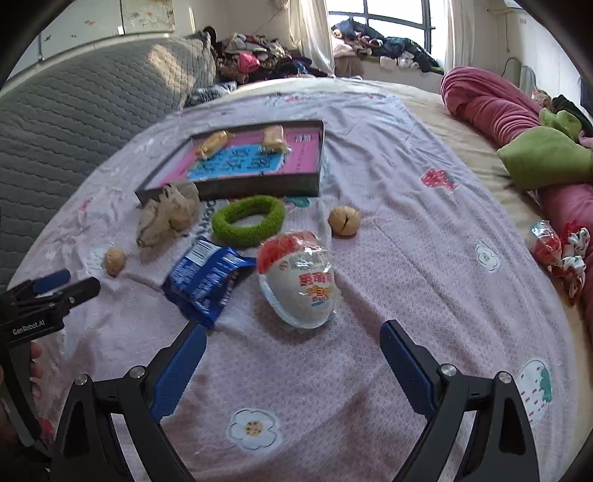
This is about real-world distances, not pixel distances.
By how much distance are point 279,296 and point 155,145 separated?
0.66 meters

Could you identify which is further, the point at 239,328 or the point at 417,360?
the point at 239,328

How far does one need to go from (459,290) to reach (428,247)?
55mm

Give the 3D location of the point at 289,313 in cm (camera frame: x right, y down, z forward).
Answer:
(-0.3, 3.5, 14.2)

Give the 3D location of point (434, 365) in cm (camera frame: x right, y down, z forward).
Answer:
(5.4, 4.1, 6.9)

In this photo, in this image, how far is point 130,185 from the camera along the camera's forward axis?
37.8 centimetres

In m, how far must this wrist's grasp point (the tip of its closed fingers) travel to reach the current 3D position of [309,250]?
0.05

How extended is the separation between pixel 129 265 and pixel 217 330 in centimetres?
16.2

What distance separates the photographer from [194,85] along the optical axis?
3.323 ft

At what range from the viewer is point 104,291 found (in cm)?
19.9

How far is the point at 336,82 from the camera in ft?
3.33

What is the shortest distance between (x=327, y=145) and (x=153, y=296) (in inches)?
14.18

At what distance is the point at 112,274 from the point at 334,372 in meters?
0.27

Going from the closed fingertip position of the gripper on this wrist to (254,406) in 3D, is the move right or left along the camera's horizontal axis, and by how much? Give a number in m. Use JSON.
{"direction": "left", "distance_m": 0.027}

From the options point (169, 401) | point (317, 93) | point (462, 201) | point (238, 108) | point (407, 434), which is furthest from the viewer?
point (317, 93)

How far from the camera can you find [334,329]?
156mm

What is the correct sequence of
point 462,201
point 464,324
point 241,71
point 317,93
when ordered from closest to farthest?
point 464,324
point 462,201
point 317,93
point 241,71

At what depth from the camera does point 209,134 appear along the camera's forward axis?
437mm

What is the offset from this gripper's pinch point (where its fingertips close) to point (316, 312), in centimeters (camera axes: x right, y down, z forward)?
(1.3, -0.4, 1.0)

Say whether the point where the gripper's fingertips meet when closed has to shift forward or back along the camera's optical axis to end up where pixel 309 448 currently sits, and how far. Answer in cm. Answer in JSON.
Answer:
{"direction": "back", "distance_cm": 2.3}

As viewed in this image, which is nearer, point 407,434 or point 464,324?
point 407,434

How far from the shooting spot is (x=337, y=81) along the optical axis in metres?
1.07

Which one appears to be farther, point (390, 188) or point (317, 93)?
point (317, 93)

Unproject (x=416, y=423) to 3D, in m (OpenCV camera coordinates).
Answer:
(0.079, 0.107, 0.104)

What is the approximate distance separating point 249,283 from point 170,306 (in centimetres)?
7.7

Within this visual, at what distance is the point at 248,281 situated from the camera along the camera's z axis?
0.19m

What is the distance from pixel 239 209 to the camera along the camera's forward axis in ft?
0.81
